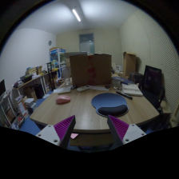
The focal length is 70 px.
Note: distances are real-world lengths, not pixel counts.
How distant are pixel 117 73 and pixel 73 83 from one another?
2620 millimetres

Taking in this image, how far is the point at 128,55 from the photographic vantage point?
5.853 ft

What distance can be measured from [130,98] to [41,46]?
3.817 m

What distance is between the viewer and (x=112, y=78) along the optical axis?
32.50 inches

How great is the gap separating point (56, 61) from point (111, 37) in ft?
11.047

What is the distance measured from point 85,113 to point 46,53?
3831mm

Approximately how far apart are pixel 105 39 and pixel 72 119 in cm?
428.7

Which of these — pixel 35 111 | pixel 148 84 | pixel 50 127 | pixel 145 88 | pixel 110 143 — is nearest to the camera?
pixel 50 127

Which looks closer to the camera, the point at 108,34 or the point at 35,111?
the point at 35,111

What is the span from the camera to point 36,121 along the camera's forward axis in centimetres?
27.3

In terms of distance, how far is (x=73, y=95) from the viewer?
541 mm

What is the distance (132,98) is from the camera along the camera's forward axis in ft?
1.421

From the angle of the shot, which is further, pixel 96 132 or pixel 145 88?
pixel 145 88

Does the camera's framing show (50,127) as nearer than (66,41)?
Yes

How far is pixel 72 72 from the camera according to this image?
66.3 centimetres

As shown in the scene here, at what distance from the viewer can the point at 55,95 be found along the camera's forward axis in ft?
1.838

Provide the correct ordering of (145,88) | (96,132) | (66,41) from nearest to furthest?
(96,132)
(145,88)
(66,41)

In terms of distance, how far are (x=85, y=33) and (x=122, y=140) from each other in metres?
4.553

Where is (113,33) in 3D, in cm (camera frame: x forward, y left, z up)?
(292.6, -143.1, 326.7)

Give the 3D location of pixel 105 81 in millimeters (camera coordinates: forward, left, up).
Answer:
(731, -165, 79)

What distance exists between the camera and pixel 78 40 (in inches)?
130.69

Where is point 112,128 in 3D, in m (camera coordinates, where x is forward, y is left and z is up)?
(0.103, -0.041, -0.068)

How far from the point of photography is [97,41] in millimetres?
3247
